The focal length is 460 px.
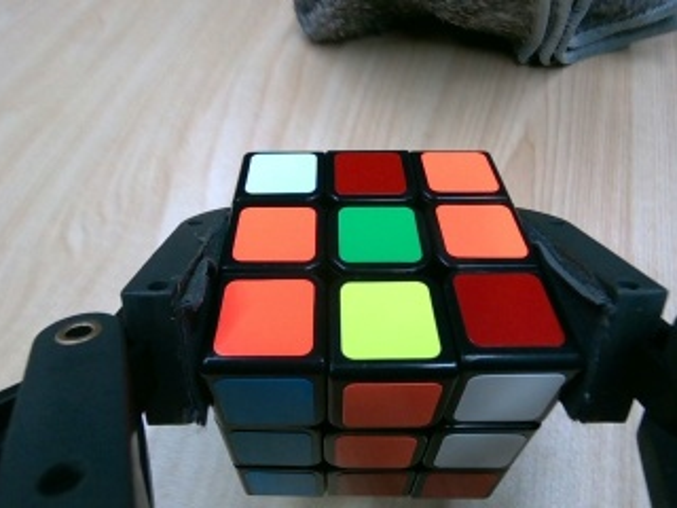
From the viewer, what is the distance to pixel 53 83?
0.229 metres

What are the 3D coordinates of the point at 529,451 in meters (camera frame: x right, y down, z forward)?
(0.052, 0.054, 0.124)

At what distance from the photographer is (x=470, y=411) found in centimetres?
7.9

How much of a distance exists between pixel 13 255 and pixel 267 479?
0.142 metres

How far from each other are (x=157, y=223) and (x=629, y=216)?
173 millimetres

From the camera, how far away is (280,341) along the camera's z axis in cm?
7.5

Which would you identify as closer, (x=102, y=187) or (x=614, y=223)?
(x=614, y=223)

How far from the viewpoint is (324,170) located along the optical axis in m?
0.105

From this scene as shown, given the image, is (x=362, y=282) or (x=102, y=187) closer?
(x=362, y=282)

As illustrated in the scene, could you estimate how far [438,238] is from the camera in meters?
0.090

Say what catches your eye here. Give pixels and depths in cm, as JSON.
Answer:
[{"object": "puzzle cube", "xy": [381, 318], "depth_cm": 7.8}]

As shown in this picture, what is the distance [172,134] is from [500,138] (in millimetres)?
140

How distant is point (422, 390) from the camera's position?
7.5 cm

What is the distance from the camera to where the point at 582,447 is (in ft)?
0.406

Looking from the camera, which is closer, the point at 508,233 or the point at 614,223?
the point at 508,233

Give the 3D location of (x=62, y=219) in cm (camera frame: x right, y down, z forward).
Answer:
(-11.0, -1.4, 18.2)

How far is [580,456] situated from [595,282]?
0.241 feet

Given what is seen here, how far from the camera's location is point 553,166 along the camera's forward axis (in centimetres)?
17.5
